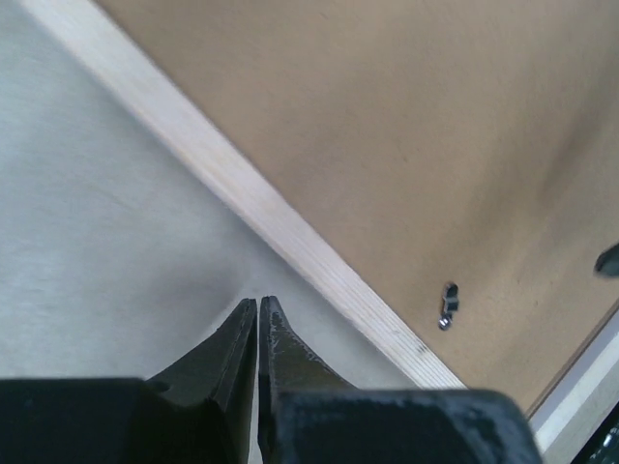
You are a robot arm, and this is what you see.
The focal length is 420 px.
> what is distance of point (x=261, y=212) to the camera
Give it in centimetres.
The depth is 14.8 cm.
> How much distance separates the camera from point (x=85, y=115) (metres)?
Estimated at 0.133 m.
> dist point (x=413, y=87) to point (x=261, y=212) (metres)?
Around 0.080 m, point to point.
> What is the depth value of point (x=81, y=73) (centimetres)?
Its depth is about 13.0 cm.
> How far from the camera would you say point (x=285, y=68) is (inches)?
Looks like 5.9 in.
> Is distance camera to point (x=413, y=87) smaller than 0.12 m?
no
